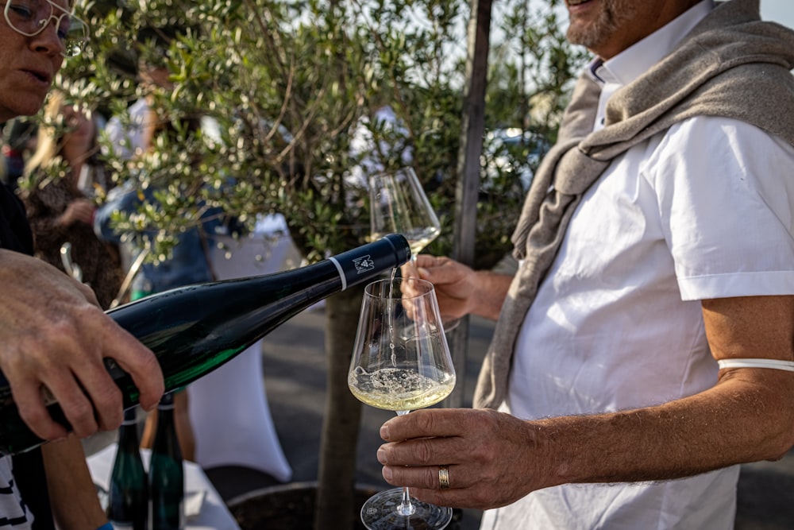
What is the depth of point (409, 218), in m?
1.788
